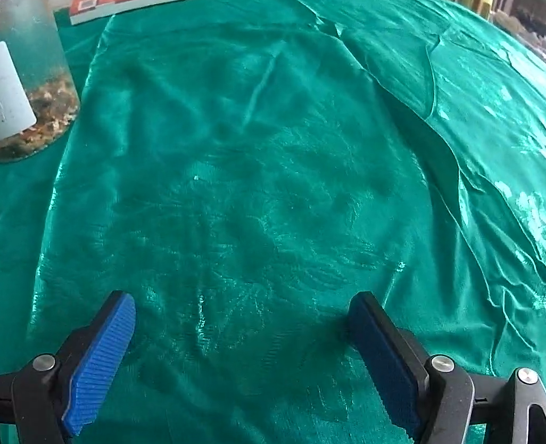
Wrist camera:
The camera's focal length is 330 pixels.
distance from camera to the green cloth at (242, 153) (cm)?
17.0 centimeters or so.
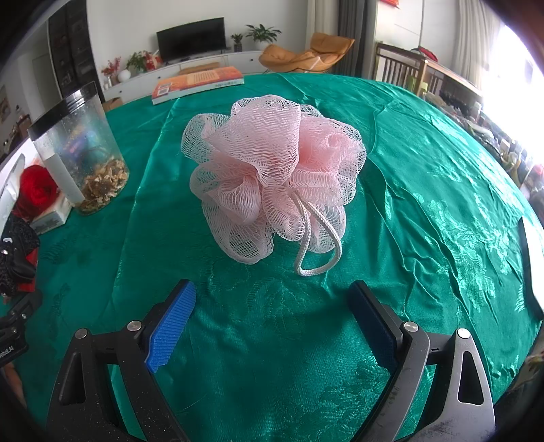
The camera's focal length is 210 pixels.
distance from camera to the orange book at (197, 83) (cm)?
35.0 centimeters or so.
